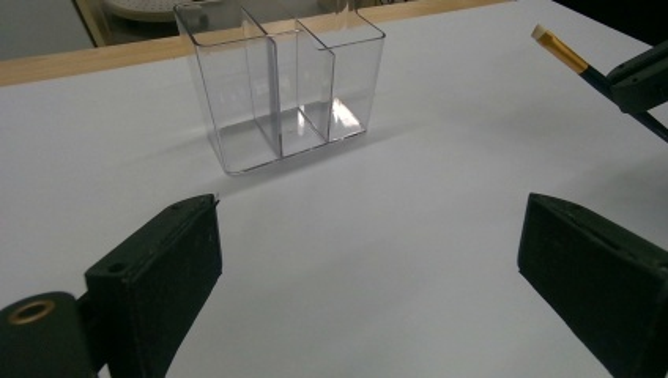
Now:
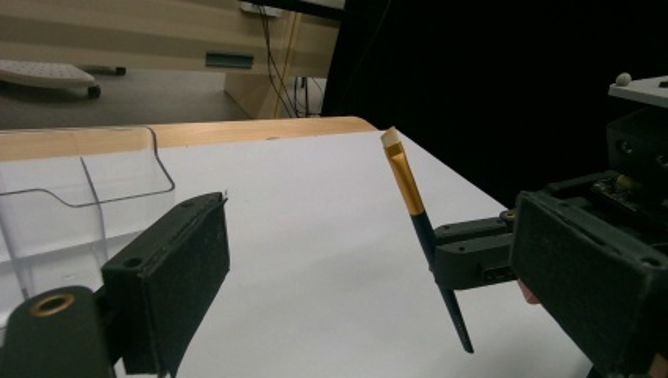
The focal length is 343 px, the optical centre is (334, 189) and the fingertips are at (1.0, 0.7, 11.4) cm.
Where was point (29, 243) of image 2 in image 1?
[284, 98]
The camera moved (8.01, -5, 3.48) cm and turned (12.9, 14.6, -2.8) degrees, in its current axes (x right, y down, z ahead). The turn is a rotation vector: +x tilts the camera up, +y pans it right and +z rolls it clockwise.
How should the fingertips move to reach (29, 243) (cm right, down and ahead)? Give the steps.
In image 1: (284, 98)
Lens distortion: small
With the camera's turn undone = (284, 98) rotated by (-12.9, -14.6, 2.8) degrees = (195, 170)
Shift in x = 195 - 29 = 166 px
Pixels from centre = 195 - 334 = -139 px
Depth = (focal length * move right - pixels from centre * move ahead) / shift = (343 * 8.01 - (-139) * 3.48) / 166 = (2747.43 - (-483.72)) / 166 = 3231.15 / 166 = 19.5 cm
Right of the camera ~ -17.5 cm
Down from the camera ~ 3.1 cm
From the fingertips = (right, down, depth) - fingertips = (-17.5, 3.1, 19.5) - (1.0, 0.7, 11.4) = (-18.5, 2.4, 8.1) cm
If I closed now, would that point be between the fingertips? no
